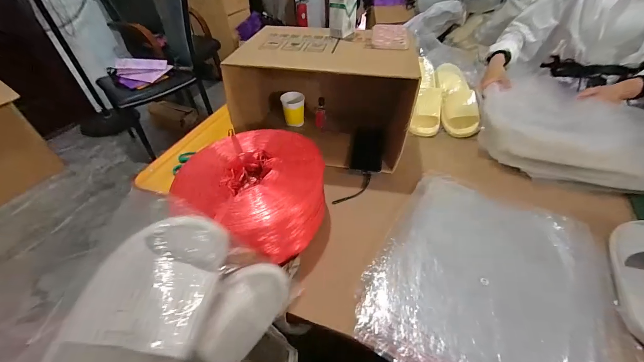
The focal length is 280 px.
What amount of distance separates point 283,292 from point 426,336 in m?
0.227

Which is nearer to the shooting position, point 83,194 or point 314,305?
point 314,305

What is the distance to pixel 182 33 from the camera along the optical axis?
5.889 feet

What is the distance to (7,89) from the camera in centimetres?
154.0

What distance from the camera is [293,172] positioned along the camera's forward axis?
1.671ft

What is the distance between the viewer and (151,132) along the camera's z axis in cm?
229.5

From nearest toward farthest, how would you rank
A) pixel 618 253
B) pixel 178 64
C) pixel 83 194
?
pixel 618 253
pixel 83 194
pixel 178 64

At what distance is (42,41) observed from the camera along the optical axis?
1.965 metres

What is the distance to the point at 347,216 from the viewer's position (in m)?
0.611

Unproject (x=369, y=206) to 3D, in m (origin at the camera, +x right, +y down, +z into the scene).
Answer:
(0.109, 0.058, 0.630)

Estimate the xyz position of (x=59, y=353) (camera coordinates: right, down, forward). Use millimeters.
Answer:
(-256, 168, 271)

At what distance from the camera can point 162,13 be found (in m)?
1.834

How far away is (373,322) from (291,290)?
14.2 cm

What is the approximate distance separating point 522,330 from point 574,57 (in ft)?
3.621

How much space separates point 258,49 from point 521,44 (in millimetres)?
1022

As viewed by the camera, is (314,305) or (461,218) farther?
(461,218)

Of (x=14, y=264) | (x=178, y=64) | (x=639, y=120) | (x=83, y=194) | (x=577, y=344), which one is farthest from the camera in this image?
(x=178, y=64)

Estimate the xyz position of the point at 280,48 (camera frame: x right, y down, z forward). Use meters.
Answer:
(-0.096, -0.305, 0.643)

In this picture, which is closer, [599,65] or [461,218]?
[461,218]

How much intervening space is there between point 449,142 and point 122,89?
1928 millimetres

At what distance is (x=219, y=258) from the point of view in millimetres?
371

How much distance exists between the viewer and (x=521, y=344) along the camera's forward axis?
0.409 metres

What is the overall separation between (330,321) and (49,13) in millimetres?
2767
